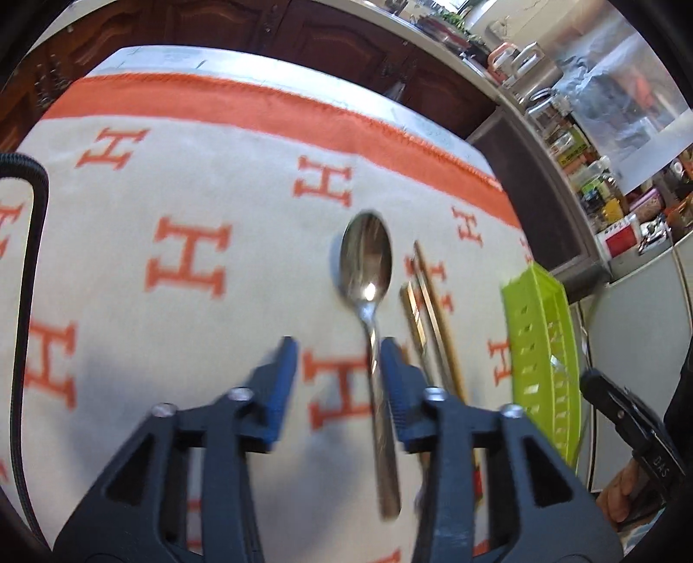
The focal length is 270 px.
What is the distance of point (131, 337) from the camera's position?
0.330ft

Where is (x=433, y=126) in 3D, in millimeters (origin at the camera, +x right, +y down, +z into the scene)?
(160, -248, 386)

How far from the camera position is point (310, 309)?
6.02 inches

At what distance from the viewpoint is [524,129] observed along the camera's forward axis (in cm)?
58.7

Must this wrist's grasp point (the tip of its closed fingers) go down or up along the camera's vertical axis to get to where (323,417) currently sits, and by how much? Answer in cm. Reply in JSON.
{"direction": "down", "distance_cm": 4.5}

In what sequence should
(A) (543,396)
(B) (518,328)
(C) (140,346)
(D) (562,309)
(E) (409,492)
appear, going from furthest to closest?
(D) (562,309), (B) (518,328), (A) (543,396), (E) (409,492), (C) (140,346)

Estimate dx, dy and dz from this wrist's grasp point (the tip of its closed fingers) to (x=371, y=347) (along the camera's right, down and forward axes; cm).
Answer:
(2.0, 1.2, 2.9)

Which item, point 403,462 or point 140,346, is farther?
point 403,462

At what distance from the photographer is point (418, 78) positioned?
0.64 meters

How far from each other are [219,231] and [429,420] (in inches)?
5.66

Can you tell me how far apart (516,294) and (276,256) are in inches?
9.58

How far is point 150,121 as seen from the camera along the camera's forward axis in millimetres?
150

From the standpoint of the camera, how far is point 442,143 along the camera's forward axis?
0.36m

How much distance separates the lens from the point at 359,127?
10.27 inches

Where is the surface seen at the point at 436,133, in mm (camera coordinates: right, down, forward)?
(159, -226, 373)

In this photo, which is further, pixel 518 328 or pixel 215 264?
pixel 518 328

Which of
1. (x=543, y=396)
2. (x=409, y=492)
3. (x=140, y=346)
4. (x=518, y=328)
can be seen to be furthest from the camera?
(x=518, y=328)

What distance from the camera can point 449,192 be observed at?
0.950ft

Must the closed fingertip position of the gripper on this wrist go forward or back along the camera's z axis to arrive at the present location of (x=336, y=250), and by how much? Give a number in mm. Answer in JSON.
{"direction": "forward", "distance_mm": 48}

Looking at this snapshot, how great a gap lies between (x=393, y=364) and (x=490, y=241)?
265mm

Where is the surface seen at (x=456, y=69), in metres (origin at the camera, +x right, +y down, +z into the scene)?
(0.364, -0.629, 0.591)

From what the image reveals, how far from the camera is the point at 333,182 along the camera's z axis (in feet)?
0.67

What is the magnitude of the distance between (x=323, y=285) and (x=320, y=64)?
0.72 metres

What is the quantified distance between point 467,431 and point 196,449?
0.12 m

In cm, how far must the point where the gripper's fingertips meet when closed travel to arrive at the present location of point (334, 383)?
3.0

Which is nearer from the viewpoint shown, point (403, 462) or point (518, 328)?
point (403, 462)

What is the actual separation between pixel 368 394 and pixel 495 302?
0.597 feet
